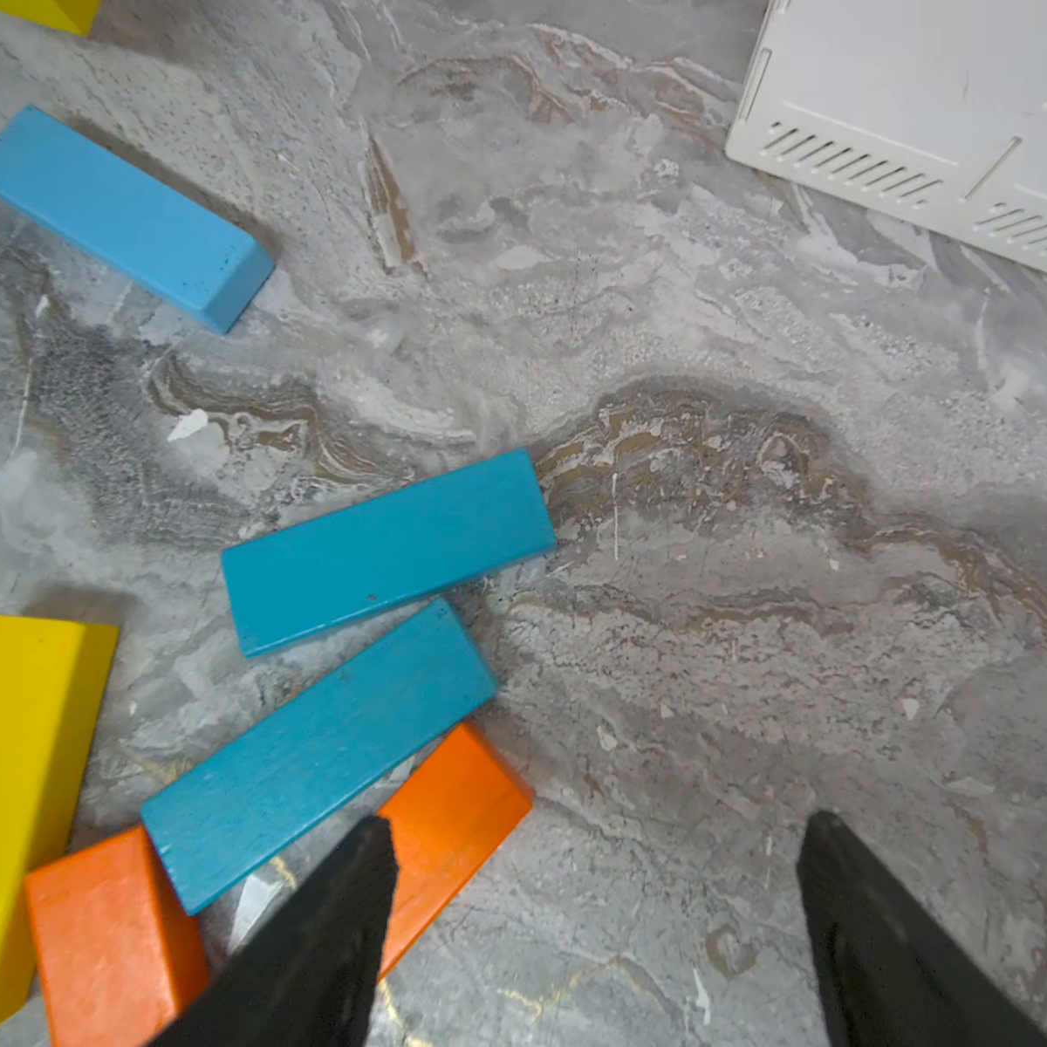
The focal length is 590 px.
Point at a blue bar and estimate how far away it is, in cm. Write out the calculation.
Location: (46, 168)
Edges: (99, 256), (148, 175)
Apparent span = √((148 − 99)² + (256 − 175)²) = 95 px
Real span ≈ 2.9 cm
Depth = focal length × real span ÷ apparent span = 590 × 2.9 ÷ 95 = 18.0 cm
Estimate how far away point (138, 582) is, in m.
0.175
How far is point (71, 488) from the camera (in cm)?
17.9
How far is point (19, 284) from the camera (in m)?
0.191
